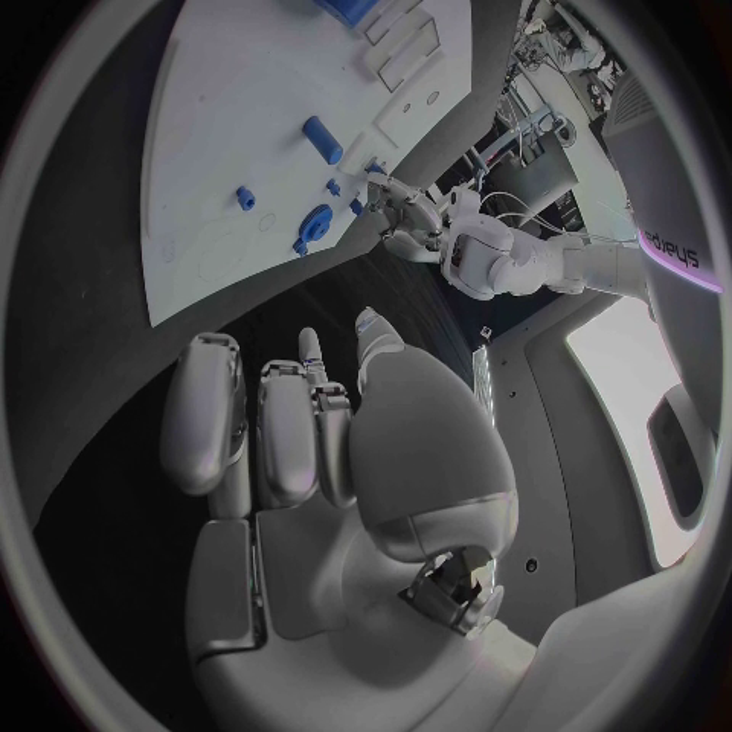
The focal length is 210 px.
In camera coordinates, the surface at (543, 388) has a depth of 54.7 inches.
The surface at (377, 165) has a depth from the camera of 10.0 inches.
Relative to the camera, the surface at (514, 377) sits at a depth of 70.0 inches.
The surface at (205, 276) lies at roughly 7.3 inches from the camera.
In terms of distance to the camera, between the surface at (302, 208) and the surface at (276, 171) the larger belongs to the surface at (302, 208).
